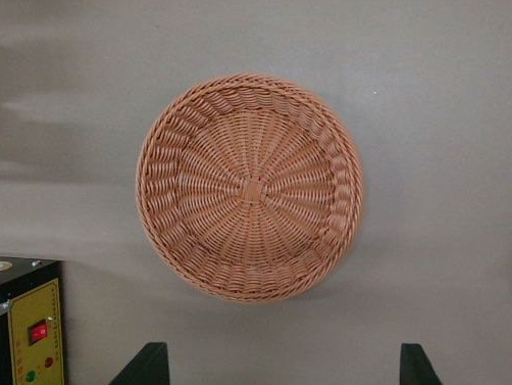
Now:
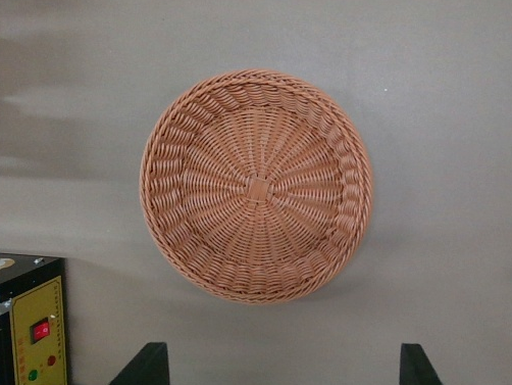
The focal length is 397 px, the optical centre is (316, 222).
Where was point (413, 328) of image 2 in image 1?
[406, 326]
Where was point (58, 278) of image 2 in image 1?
[55, 280]
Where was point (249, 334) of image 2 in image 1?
[244, 334]
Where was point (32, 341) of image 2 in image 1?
[29, 343]
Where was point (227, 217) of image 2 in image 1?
[222, 218]
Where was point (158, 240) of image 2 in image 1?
[154, 241]
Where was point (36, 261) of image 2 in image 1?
[33, 264]
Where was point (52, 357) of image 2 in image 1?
[49, 359]
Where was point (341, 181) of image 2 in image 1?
[332, 181]
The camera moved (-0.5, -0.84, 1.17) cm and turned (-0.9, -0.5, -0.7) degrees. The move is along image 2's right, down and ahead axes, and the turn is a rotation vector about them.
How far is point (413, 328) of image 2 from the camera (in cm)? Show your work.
Same point in image 1: (406, 326)
Lens distortion: small
Corrected for the turn = (406, 326) rotated by (0.9, 0.5, 0.7) degrees = (408, 321)
Shift in y = 321 - 328 = -7 px, too small to triangulate
Estimated depth ≈ 58.1 cm
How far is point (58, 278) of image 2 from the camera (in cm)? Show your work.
Same point in image 1: (55, 280)
Lens distortion: small
Corrected for the turn = (55, 280) rotated by (0.9, 0.5, 0.7) degrees = (60, 270)
Shift in y = 270 - 278 = -8 px, too small to triangulate
Estimated depth ≈ 56.1 cm
